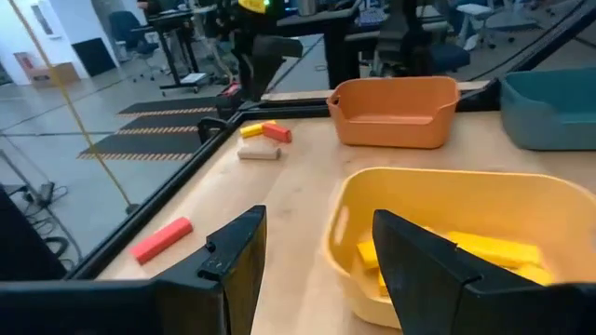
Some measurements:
Input: Am I, at my fingertips, closer than 50 centimeters to the yellow tray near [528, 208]? Return a boolean.
Output: True
Input: Determine the vertical component, in the gripper camera image, of the red block near [166, 236]'s offset from the gripper's pointing line. Use a full sentence.
Output: The tool-frame vertical offset from the gripper line to the red block near [166, 236] comes out to 15.6 centimeters down.
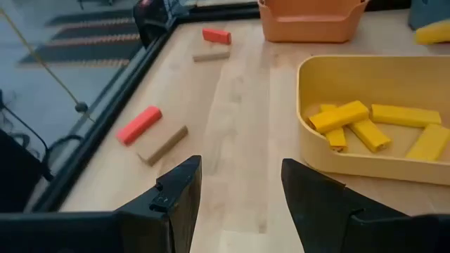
Input: Am I, at my fingertips, closer than 10 centimeters to the yellow block near [403, 116]? Return a boolean.
Output: False
Input: Determine the vertical component, in the gripper camera image, of the yellow tray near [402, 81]'s offset from the gripper's pointing line. Use a full sentence.
Output: The tool-frame vertical offset from the gripper line to the yellow tray comes out to 1.4 centimeters up.
